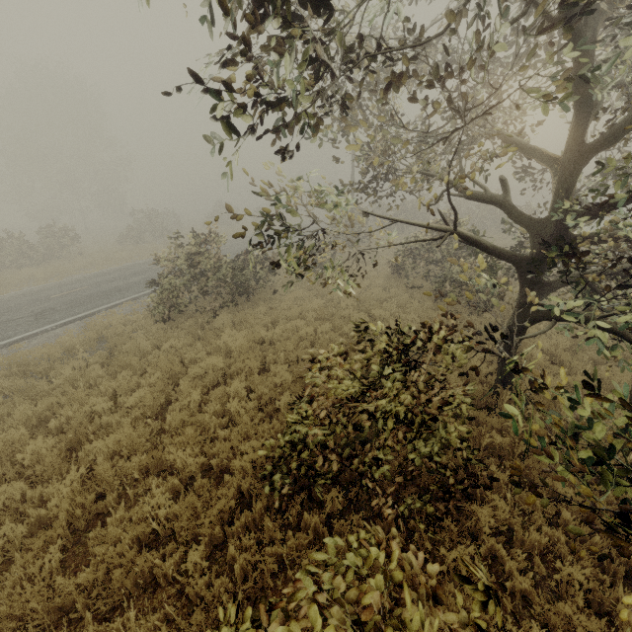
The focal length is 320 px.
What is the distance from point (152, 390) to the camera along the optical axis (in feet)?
25.2

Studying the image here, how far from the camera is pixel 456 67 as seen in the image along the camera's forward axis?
8633mm

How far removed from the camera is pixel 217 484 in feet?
18.4

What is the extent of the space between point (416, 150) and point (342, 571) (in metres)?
7.57

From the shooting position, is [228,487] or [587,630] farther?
[228,487]

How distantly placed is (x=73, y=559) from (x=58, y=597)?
2.51ft

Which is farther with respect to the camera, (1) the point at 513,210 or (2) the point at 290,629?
(1) the point at 513,210

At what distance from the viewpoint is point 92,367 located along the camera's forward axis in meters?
9.02

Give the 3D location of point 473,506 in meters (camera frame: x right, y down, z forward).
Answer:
(2.30, 2.78, 4.61)

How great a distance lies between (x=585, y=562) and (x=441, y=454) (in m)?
2.39

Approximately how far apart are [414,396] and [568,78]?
385 centimetres

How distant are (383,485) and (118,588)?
3.90 m

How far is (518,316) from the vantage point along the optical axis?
6.25 meters

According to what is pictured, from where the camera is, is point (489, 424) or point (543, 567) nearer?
point (543, 567)

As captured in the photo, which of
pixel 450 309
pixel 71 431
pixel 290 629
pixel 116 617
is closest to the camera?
pixel 290 629

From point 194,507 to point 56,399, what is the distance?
506 centimetres

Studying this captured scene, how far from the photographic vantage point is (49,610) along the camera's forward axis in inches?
152

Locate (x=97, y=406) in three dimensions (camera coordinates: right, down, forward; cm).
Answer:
(-499, 206, 721)

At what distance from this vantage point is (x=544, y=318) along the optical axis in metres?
5.45

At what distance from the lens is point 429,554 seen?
441 centimetres

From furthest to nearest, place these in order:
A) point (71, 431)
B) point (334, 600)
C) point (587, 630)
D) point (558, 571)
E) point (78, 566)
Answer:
point (71, 431)
point (78, 566)
point (558, 571)
point (587, 630)
point (334, 600)
